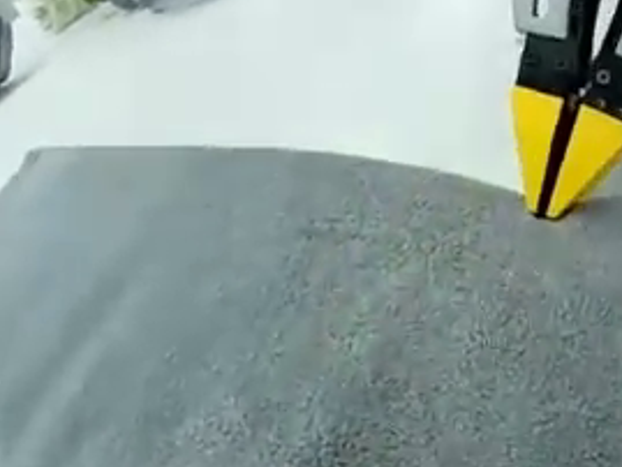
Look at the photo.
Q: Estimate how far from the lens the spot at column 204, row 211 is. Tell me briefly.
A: Around 22 cm.
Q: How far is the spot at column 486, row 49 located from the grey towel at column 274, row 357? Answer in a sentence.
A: It comes to 25 cm.
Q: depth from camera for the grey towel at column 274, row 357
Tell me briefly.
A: Roughly 16 cm from the viewpoint.
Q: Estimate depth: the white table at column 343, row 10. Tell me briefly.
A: About 39 cm from the camera.
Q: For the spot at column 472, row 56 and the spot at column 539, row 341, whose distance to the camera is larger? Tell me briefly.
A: The spot at column 472, row 56, by depth.
